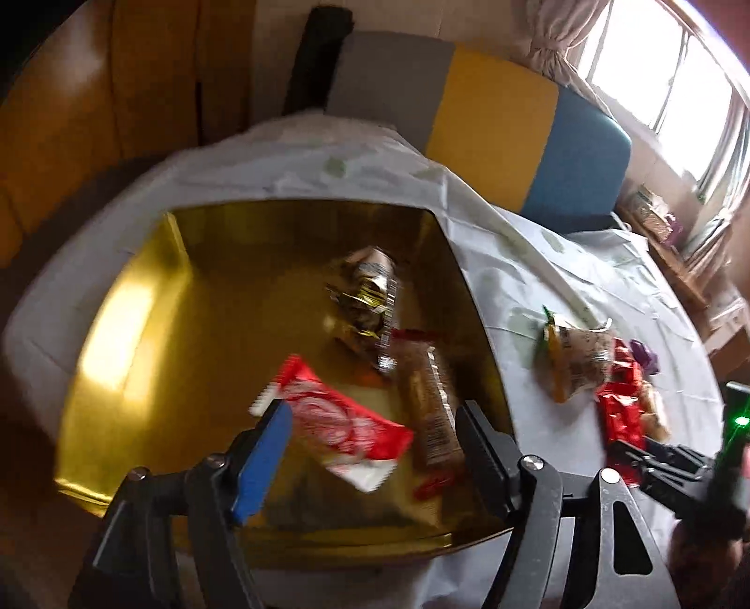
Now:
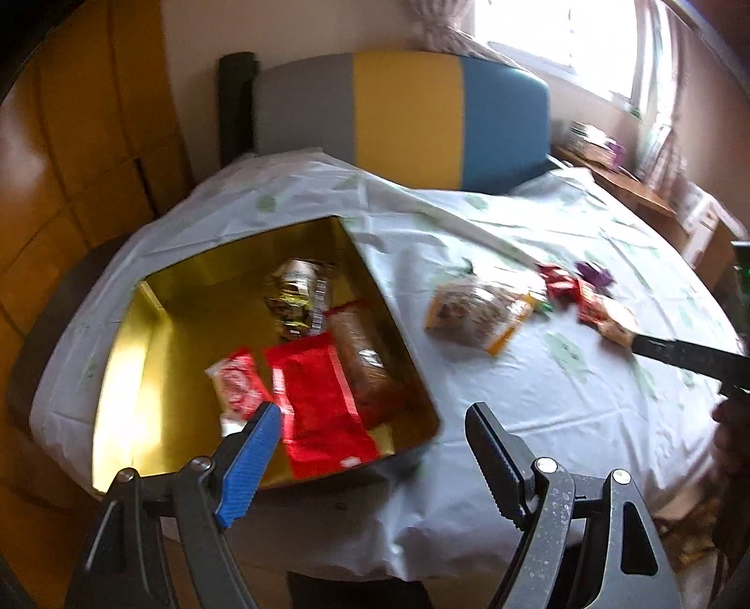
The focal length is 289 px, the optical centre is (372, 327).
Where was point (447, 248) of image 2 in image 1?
[526, 286]
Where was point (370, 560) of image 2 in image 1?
out of view
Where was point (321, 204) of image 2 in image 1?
[395, 188]
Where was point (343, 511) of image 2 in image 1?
[375, 573]
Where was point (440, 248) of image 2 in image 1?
[520, 284]
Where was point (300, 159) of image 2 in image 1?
[373, 131]
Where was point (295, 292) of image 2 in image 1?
[374, 293]
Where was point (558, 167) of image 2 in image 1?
[619, 227]
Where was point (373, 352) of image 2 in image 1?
[453, 400]
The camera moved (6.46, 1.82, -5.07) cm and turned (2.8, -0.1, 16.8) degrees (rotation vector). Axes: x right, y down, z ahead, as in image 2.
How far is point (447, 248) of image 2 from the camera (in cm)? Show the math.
Match in image 1: (526, 286)
Lens distortion: too large to triangulate
Estimated depth ≈ 35.8 cm
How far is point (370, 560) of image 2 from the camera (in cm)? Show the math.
Match in image 1: out of view, so can't triangulate
Estimated depth ≈ 14.8 cm
